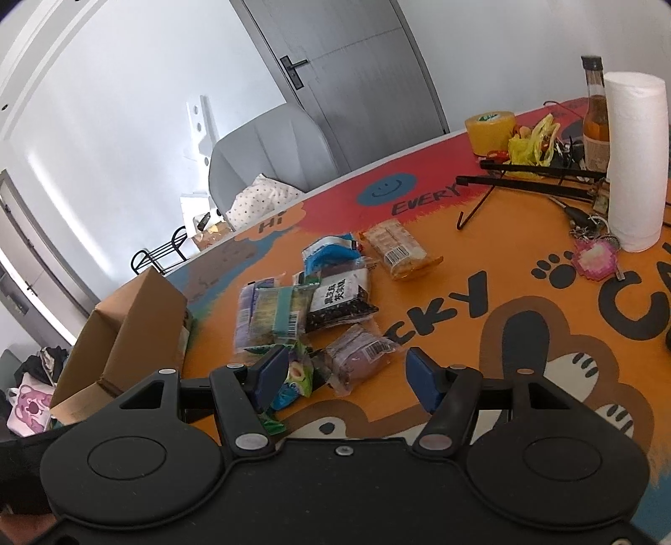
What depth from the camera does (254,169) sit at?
1062 millimetres

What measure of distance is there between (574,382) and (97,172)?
8.954 ft

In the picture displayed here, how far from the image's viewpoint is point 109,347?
0.372 m

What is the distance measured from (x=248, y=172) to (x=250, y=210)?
177mm

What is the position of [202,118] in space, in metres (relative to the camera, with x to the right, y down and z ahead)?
(-0.878, -0.979, 1.608)

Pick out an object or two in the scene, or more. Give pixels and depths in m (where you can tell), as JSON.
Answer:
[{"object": "pink keychain", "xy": [596, 260], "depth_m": 0.193}, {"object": "yellow tape roll", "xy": [491, 126], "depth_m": 0.364}, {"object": "clear purple-brown packet", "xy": [361, 359]}, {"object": "brown bottle", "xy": [596, 113]}, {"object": "black pack", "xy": [340, 300], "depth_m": 0.261}, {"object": "paper towel roll", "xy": [638, 164]}]

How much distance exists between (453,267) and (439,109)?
73.07 inches

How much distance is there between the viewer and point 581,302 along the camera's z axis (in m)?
0.184

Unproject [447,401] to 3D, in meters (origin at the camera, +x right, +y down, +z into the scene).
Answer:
(0.026, 0.032, 0.073)

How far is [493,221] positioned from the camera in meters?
0.294

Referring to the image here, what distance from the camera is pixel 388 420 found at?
195 millimetres

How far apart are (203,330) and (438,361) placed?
0.307 metres

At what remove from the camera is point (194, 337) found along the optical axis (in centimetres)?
37.9

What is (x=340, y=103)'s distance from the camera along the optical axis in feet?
5.581

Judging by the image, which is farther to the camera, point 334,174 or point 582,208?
point 334,174

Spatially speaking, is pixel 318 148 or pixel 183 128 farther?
pixel 183 128

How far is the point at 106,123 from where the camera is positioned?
1539mm

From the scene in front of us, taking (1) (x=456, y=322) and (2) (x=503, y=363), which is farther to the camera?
(1) (x=456, y=322)
